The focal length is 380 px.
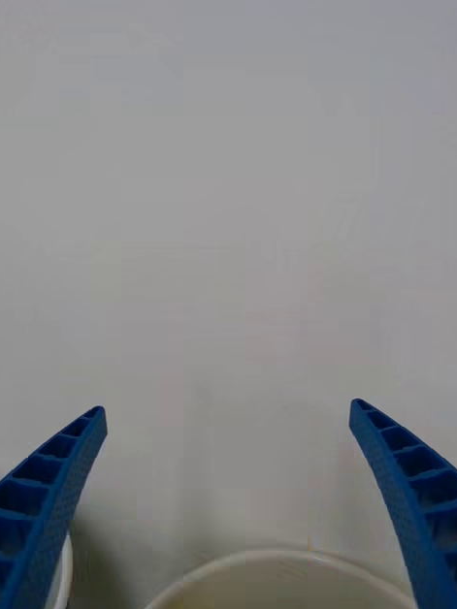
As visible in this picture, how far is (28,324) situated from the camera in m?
0.27

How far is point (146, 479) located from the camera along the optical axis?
268 millimetres

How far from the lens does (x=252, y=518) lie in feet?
0.82

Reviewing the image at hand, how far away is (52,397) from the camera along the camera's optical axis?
0.28 m

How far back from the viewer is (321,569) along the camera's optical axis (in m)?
0.23

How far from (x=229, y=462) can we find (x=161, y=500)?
0.210ft

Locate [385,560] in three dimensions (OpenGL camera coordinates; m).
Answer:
(0.098, -0.161, -0.236)

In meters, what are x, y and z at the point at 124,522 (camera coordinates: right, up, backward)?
(-0.077, -0.162, -0.281)

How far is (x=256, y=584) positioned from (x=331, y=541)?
5.6cm

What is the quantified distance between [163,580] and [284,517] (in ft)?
0.40

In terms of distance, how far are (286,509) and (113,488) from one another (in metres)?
0.13

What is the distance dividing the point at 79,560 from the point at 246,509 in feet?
0.53

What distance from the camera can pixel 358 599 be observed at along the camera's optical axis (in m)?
0.23

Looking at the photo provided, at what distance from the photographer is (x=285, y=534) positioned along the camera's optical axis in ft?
0.81

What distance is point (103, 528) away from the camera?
0.29 metres

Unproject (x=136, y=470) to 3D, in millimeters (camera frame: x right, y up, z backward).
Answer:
(-65, -118, -269)

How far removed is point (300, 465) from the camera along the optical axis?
0.772ft

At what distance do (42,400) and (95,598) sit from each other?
0.580 ft
